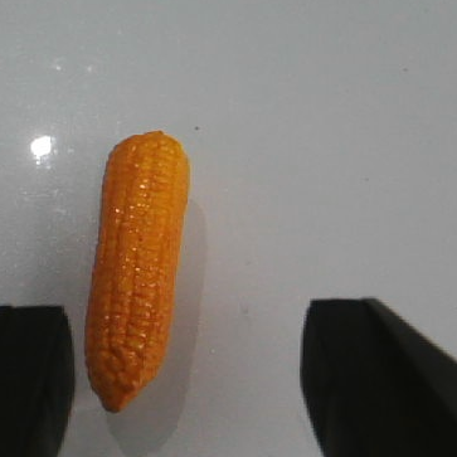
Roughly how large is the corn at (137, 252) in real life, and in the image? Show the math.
Physical size ≈ 13.3 cm
Endpoints: (118, 410), (152, 133)
Size in pixels = √((152 - 118)² + (410 - 133)²) = 279 px
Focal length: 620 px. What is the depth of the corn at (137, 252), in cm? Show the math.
Depth = focal length · physical size / size in pixels = 620 · 13.3 / 279 = 29.6 cm
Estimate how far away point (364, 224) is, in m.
0.34
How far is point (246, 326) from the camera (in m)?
0.31
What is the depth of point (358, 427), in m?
0.09
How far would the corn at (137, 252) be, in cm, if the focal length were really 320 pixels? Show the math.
Depth = focal length · physical size / size in pixels = 320 · 13.3 / 279 = 15.3 cm
